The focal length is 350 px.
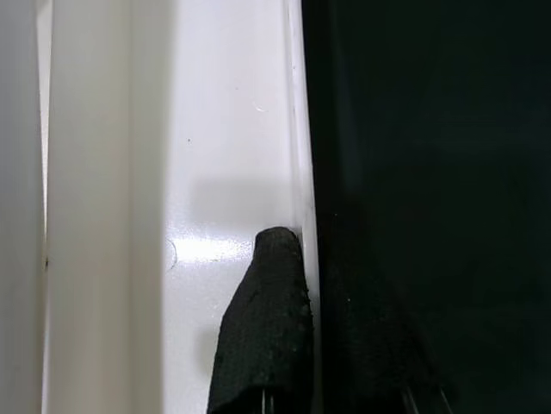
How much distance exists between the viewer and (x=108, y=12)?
14.3 centimetres

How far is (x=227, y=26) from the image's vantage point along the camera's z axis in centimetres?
15.1

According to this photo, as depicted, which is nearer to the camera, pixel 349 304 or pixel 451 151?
pixel 349 304

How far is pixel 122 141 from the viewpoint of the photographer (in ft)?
0.46

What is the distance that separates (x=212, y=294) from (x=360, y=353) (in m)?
0.07

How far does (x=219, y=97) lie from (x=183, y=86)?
0.02 m

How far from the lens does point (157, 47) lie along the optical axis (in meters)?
0.15

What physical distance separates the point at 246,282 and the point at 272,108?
85mm

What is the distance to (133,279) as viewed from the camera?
130mm

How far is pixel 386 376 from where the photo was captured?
57mm

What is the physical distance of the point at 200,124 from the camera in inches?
5.58

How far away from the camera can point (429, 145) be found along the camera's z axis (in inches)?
5.82

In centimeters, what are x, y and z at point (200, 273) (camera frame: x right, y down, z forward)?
(-2.8, 2.4, 12.6)

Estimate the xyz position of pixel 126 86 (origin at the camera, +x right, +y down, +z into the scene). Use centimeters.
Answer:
(-6.5, -5.2, 14.8)

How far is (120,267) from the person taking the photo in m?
0.13

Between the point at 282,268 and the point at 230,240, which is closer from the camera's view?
the point at 282,268

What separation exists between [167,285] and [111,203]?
0.04m

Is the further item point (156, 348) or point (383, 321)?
point (156, 348)

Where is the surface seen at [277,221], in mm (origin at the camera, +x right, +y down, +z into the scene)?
(0, 5, 124)

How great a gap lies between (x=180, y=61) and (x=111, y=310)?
10.4cm
